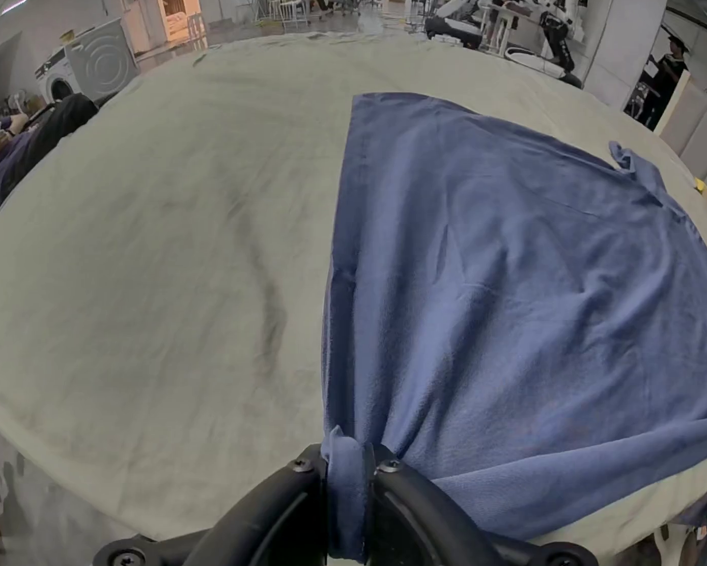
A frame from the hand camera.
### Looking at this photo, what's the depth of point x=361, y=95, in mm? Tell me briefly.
Point x=361, y=95 sits 350 millimetres from the camera.

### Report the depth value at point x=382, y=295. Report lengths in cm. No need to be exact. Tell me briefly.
Point x=382, y=295 lies at roughly 17 centimetres from the camera.

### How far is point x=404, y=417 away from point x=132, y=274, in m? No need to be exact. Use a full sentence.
A straight line from point x=404, y=417 to point x=132, y=274 would be 0.22 metres long.

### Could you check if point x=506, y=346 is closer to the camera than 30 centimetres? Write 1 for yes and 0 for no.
1

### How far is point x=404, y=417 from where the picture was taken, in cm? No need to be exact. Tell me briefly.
The distance from the camera to point x=404, y=417 is 13 centimetres.

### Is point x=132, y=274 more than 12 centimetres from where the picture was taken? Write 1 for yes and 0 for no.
1

